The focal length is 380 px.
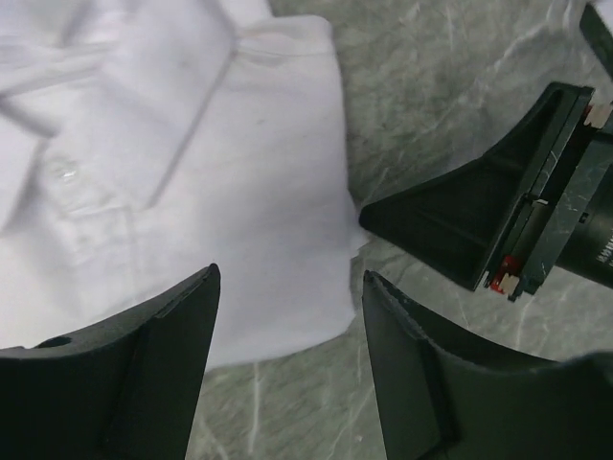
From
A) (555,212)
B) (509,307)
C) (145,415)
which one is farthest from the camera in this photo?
(509,307)

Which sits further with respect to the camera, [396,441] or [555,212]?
[555,212]

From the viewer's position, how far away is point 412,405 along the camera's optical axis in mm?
82

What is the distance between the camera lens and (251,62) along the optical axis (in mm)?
198

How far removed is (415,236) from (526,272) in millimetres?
60

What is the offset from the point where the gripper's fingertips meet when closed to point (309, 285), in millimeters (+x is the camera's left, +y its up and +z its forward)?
(-9, -15, 87)

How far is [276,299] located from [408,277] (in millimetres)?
103

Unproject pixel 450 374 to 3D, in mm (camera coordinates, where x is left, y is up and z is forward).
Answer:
(-24, -23, 61)

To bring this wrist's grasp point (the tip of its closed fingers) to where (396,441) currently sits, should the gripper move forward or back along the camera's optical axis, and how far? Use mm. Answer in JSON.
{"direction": "back", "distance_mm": 53}

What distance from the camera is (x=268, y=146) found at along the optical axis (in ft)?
0.675

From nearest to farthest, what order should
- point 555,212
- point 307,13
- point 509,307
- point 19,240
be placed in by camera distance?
point 555,212 → point 19,240 → point 307,13 → point 509,307

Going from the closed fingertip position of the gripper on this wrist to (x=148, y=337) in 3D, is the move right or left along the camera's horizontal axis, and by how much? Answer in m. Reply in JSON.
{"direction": "left", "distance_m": 0.029}

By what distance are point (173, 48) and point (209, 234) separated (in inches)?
3.71

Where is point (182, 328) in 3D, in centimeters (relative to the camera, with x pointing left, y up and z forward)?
(3.5, -2.7, 10.7)

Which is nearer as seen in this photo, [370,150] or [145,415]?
[145,415]

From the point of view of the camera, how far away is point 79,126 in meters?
0.170

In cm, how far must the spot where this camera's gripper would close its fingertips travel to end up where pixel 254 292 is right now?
8.1

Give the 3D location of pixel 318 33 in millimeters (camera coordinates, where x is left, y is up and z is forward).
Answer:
(-8, 112, 210)

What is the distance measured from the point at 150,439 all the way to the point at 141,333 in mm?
26

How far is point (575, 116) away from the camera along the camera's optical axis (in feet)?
0.505

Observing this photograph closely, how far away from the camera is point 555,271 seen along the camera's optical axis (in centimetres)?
30.6

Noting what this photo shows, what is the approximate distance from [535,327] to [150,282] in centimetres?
30.2

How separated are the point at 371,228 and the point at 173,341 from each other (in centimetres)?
15.3

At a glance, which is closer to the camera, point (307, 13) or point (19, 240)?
point (19, 240)

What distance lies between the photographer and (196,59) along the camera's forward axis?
0.183 metres

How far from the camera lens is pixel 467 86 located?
0.258 m

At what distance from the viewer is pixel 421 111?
0.831 ft
